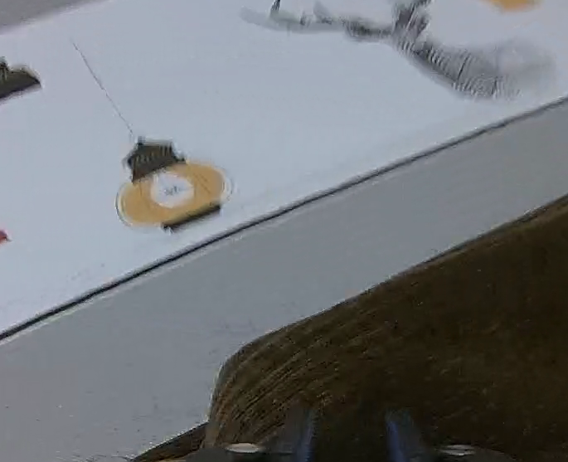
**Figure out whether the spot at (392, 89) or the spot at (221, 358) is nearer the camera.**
The spot at (221, 358) is nearer the lens.

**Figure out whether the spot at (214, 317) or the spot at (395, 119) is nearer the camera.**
The spot at (214, 317) is nearer the lens.

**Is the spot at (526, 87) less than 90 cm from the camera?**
yes

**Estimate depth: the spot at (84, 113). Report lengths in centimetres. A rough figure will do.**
Roughly 38 cm from the viewpoint.

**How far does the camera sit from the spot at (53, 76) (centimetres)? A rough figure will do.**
Looks like 41 cm.

